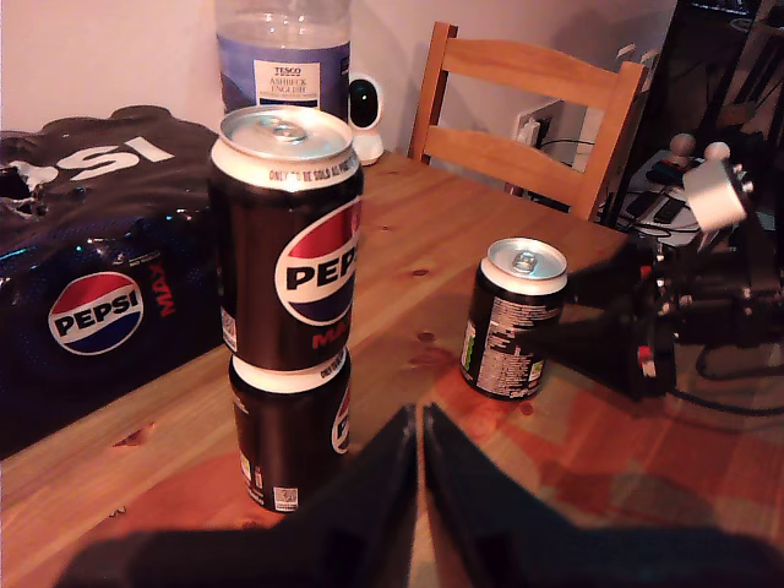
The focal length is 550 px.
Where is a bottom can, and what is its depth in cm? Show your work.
Location: (289, 413)
Endpoints: (238, 435), (348, 428)
Size in the image = √((348 - 238)² + (435 - 428)²) = 110 px
Actual size ≈ 6.0 cm
Distance = focal length × actual size / size in the image = 550 × 6.0 / 110 = 30.0 cm
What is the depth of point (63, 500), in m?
0.332
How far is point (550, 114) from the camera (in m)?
1.520
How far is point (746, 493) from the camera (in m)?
0.373
